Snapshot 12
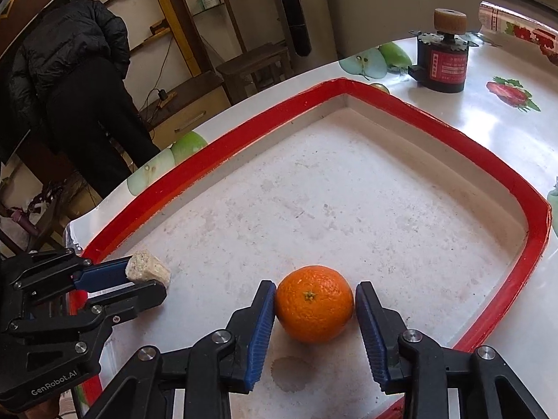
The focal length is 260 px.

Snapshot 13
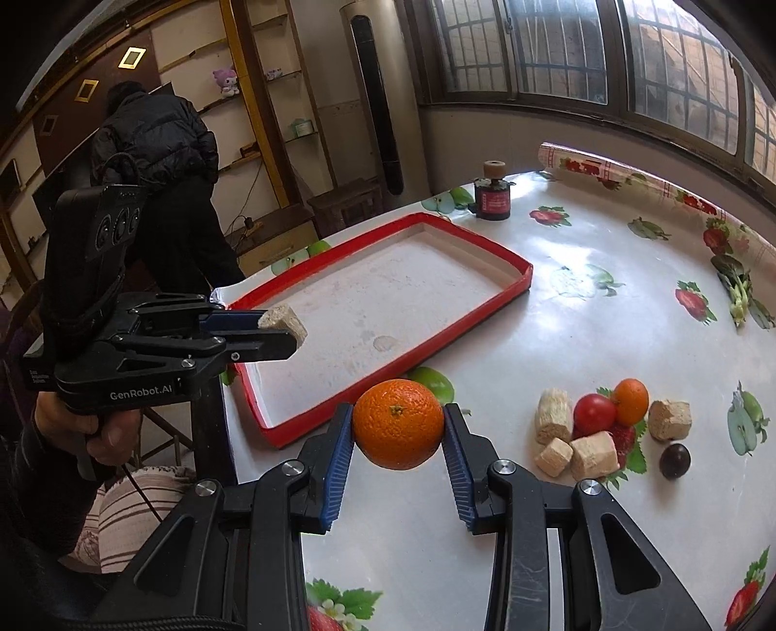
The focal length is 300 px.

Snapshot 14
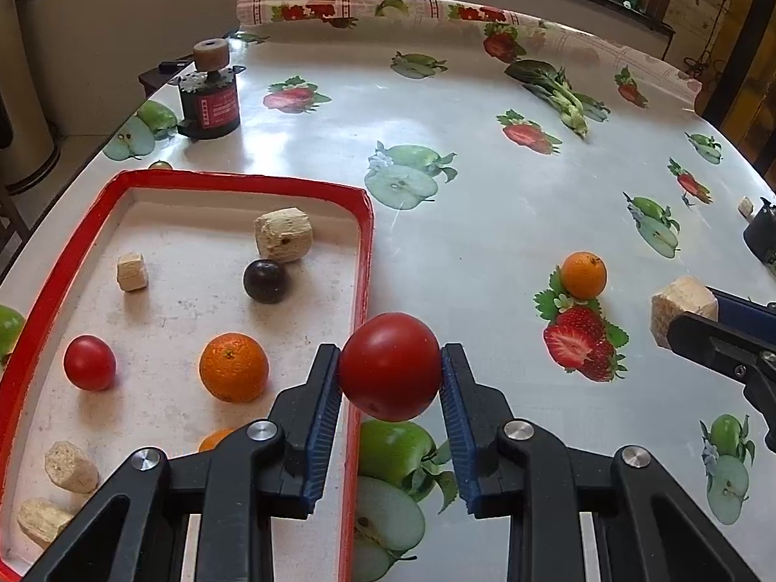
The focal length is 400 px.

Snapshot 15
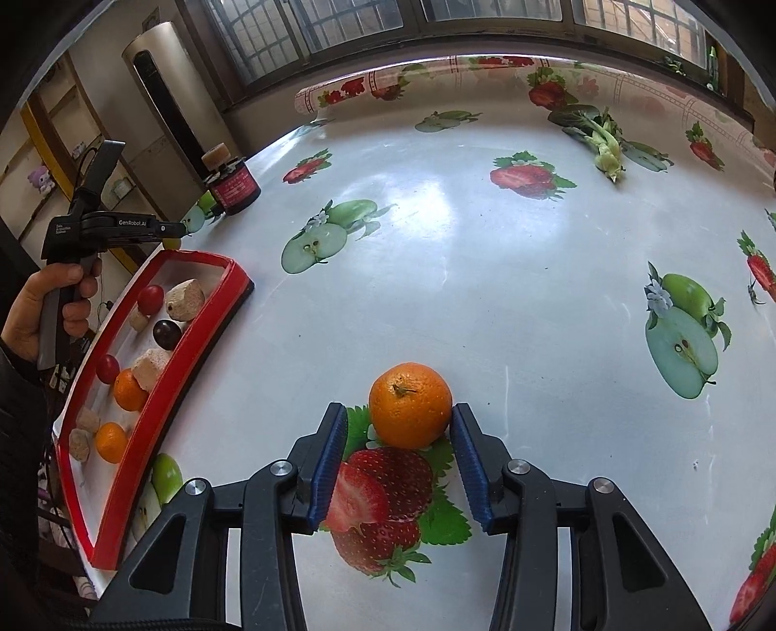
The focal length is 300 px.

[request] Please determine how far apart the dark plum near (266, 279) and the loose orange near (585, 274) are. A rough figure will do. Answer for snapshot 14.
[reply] 21 cm
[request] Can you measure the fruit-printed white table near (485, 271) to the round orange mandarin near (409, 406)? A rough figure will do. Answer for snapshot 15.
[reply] 10 cm
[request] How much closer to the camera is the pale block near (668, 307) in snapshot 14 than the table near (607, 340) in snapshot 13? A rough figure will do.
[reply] 10 cm
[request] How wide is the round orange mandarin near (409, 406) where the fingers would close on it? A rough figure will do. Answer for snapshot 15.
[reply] 3 cm
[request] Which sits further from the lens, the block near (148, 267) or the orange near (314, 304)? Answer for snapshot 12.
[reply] the block
